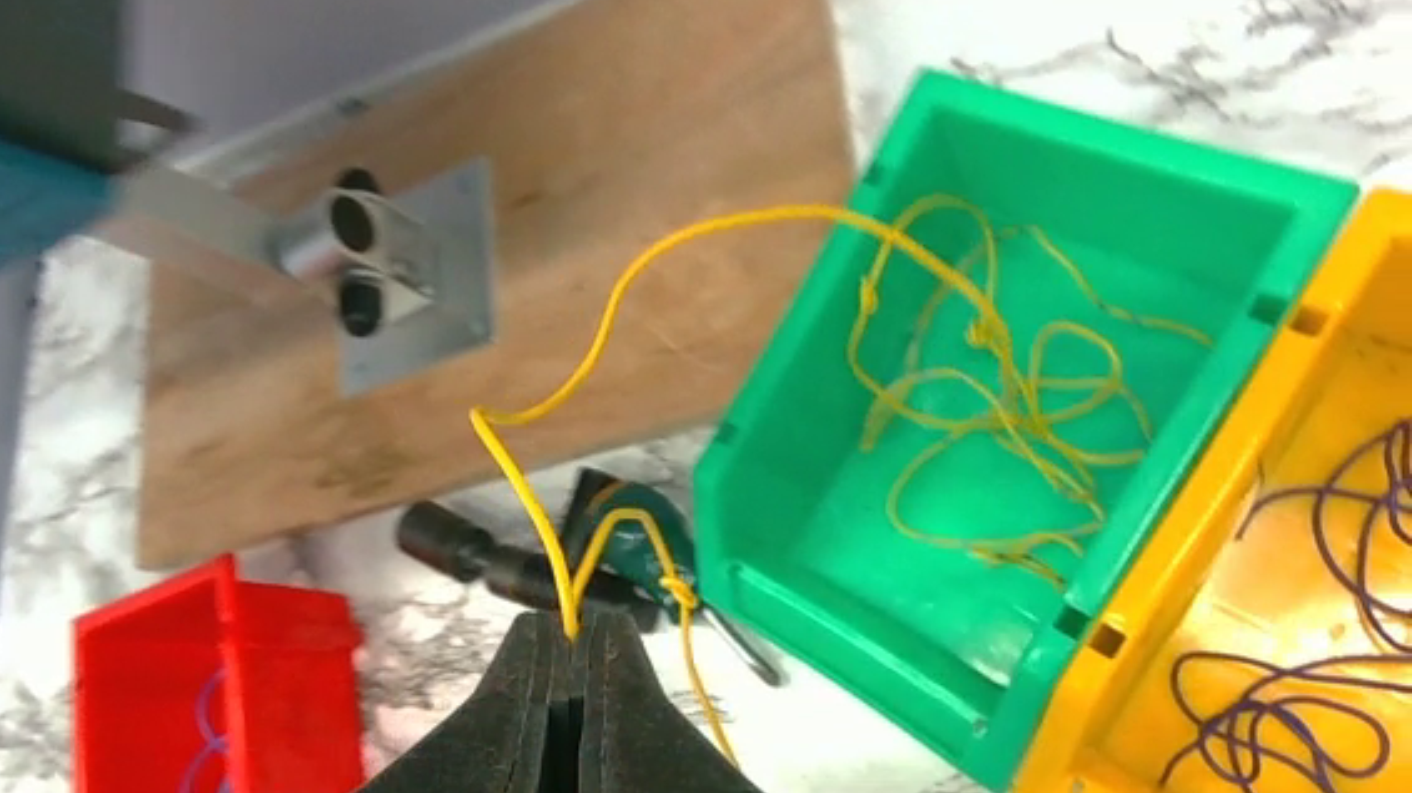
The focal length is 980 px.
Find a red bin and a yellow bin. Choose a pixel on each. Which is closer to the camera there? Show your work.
Red bin: pixel (255, 704), depth ≈ 40.9 cm
Yellow bin: pixel (1231, 579), depth ≈ 29.0 cm
Comparison: 29.0 < 40.9
Closer to the camera: yellow bin
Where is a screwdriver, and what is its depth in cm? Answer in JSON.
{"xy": [599, 492], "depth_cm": 39.1}
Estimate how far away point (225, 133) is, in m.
0.611
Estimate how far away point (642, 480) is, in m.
0.411
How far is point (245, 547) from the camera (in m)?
0.523
